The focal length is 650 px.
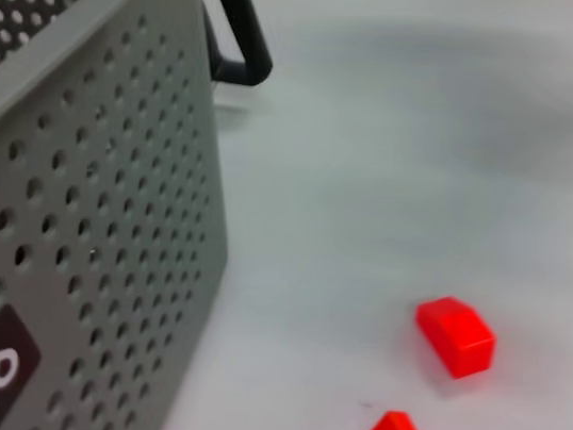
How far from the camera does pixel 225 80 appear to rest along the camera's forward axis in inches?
15.34

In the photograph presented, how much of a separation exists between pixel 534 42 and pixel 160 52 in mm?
342

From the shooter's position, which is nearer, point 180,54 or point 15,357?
point 15,357

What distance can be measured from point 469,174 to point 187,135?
0.596 ft

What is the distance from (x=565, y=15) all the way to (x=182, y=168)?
0.378m

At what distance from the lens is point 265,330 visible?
0.901 ft

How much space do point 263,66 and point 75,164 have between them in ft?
0.790

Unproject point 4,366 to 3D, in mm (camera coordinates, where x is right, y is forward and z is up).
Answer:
(-60, 139, -32)

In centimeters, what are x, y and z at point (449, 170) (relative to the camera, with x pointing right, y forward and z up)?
(8.8, 34.9, 2.4)

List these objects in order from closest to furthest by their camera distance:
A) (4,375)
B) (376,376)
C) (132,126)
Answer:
(4,375) → (132,126) → (376,376)

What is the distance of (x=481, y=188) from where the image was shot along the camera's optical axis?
1.101ft

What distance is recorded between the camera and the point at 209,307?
0.876 ft

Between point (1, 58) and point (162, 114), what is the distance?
14.8 cm

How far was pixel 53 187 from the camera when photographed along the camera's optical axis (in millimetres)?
146

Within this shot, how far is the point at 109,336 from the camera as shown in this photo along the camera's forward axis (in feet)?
0.592

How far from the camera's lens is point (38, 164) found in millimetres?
140

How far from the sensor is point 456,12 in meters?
0.494

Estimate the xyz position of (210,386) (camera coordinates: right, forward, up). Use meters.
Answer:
(-0.030, 0.255, -0.067)

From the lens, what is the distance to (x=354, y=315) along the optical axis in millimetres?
278

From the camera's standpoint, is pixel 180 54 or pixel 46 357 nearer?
pixel 46 357

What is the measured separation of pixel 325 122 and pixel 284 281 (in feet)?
0.431

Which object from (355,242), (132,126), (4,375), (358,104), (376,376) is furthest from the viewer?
(358,104)
